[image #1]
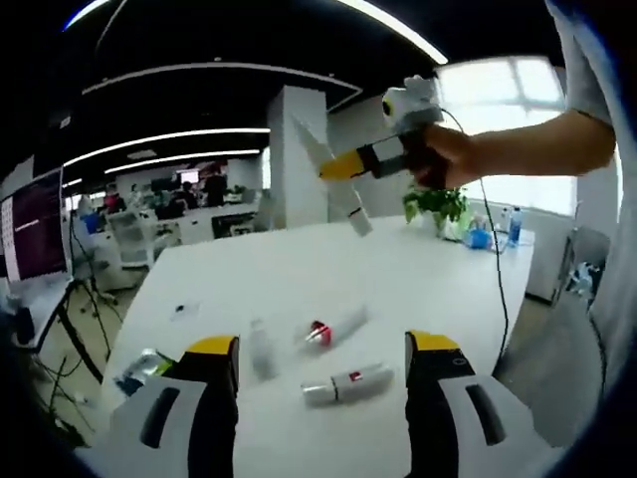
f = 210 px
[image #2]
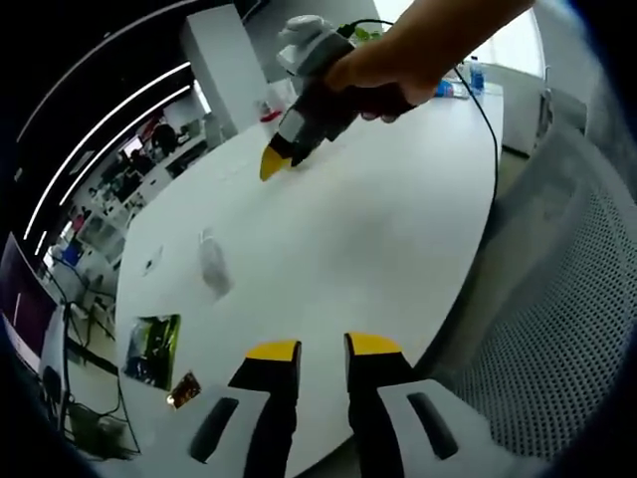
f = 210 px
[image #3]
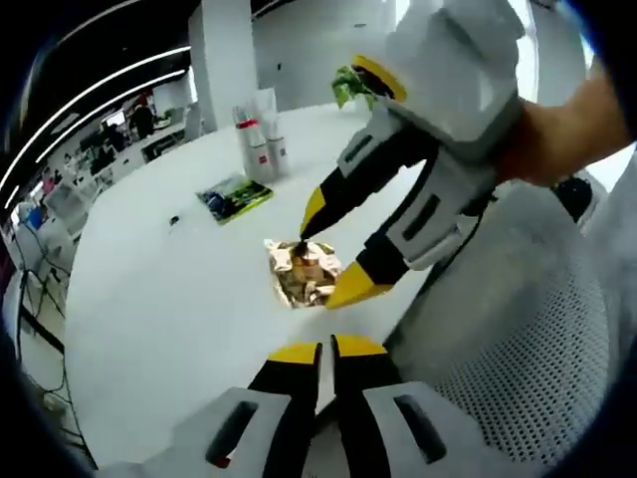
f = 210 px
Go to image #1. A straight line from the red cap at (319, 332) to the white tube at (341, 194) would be 22 cm long.
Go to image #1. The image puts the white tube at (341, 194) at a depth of 25 cm.
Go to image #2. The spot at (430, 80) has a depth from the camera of 12 cm.
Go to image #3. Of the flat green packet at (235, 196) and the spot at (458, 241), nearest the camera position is the spot at (458, 241).
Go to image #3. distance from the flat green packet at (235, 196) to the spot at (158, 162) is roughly 70 cm
